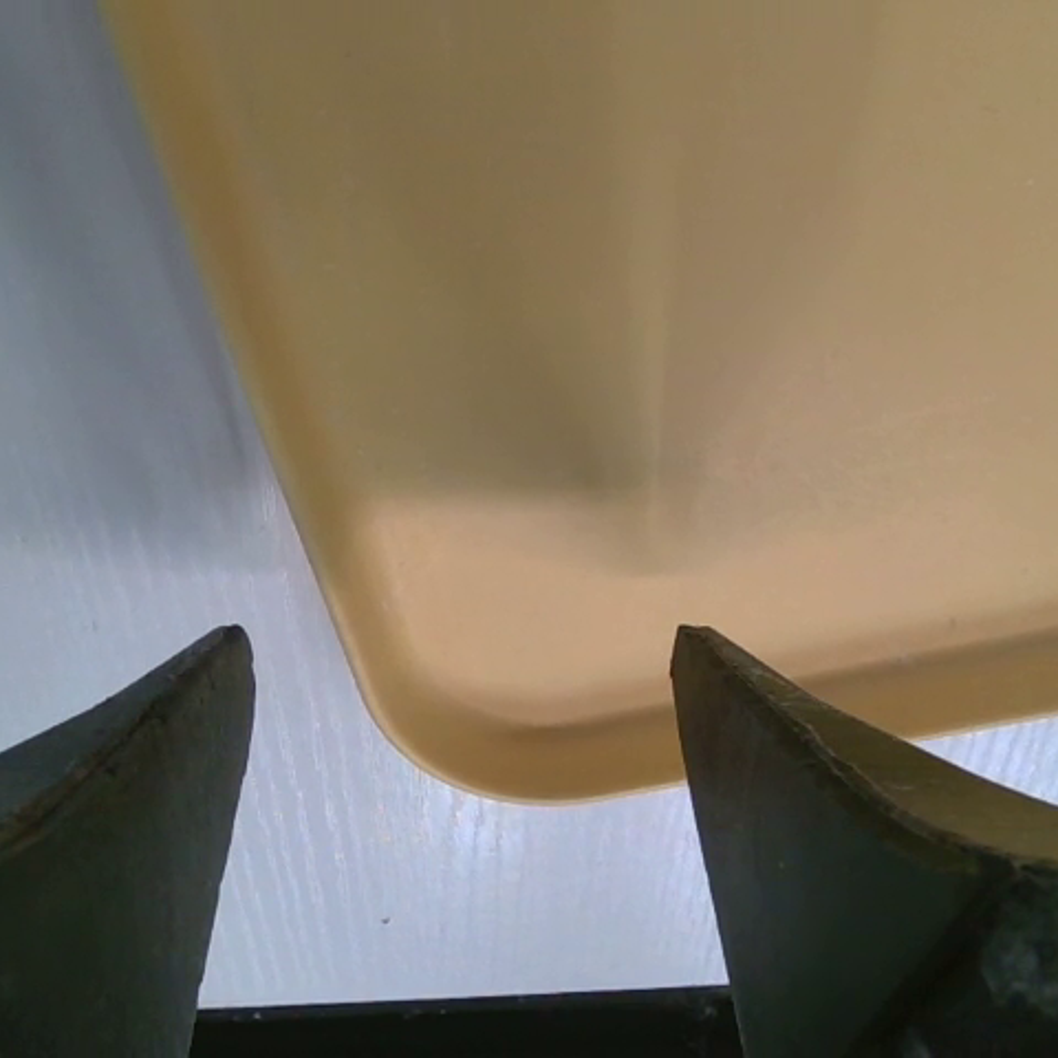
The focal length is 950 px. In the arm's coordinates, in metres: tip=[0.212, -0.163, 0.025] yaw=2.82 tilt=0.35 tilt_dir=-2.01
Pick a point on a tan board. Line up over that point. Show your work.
Tan board: pixel (821, 325)
Spot straight below the gripper: (458, 581)
Error right in the image: about 0.055 m
Error up in the image: about 0.045 m
Image right, in the arm's axes = (cos(yaw), sin(yaw)) = (cos(2.82), sin(2.82)) = (-0.949, 0.316)
Image up, in the arm's axes = (-sin(yaw), cos(yaw)) = (-0.316, -0.949)
Move = error right * image right + error up * image up = 0.055 * (-0.949, 0.316) + 0.045 * (-0.316, -0.949) = (-0.066, -0.025) m
New position = tip + move = (0.212, -0.163) + (-0.066, -0.025) = (0.146, -0.188) m
Distance to move = sqrt((-0.066)^2 + (-0.025)^2) = 0.071 m
Lined up already (within 0.02 m)? 0.071 >= 0.02, so no
